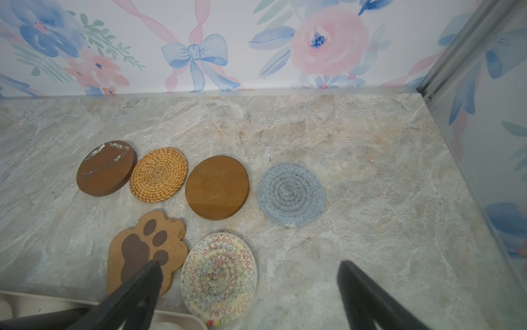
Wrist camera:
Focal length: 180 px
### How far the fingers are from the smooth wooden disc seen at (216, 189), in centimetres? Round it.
I estimate 22 centimetres.

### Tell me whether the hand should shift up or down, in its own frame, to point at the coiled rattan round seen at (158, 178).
In the gripper frame, the vertical direction toward the coiled rattan round seen at (158, 178) is down.

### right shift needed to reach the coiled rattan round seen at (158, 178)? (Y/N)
N

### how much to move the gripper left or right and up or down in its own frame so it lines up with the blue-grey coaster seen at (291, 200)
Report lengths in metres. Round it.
In the gripper's own frame, pointing the fingers straight at the blue-grey coaster seen at (291, 200) calls for a shift of 0.07 metres to the right and 0.09 metres down.

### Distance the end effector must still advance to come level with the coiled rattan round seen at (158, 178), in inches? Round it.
9 inches forward.

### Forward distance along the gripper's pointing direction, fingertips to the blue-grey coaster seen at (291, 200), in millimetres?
The blue-grey coaster seen at (291, 200) is 178 millimetres ahead.

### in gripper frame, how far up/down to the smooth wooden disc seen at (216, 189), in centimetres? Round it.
The gripper's vertical error to the smooth wooden disc seen at (216, 189), expressed in its own frame, is 9 centimetres down.

